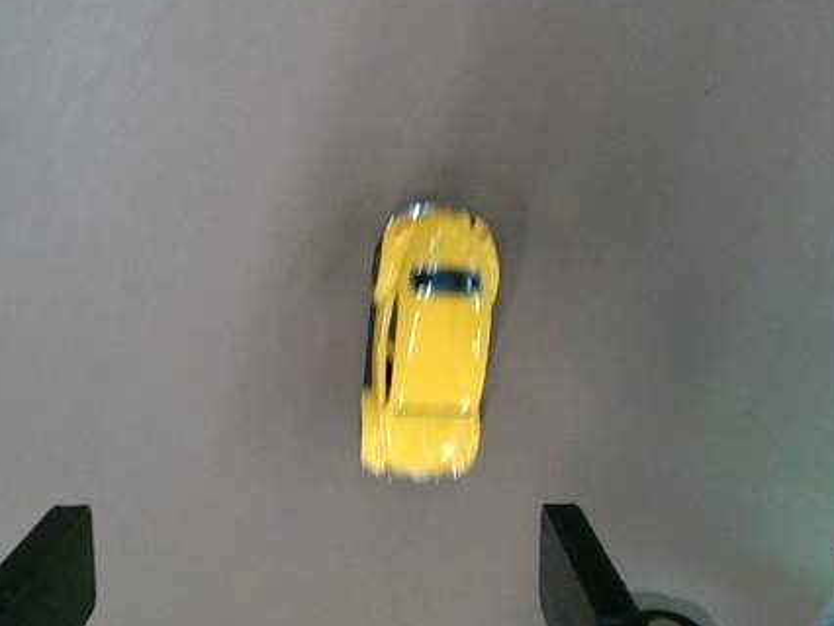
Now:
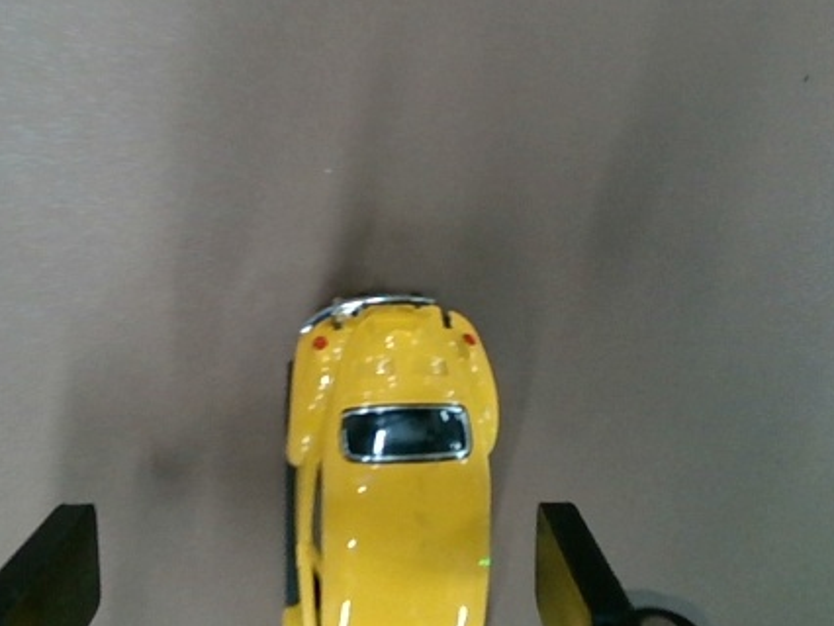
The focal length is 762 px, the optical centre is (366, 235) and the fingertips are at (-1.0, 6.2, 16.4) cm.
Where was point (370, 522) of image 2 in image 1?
[421, 335]
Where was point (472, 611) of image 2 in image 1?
[473, 399]
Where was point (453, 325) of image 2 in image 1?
[476, 225]
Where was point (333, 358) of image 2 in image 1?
[406, 239]
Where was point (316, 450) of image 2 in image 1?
[393, 290]
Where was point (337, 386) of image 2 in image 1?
[407, 255]
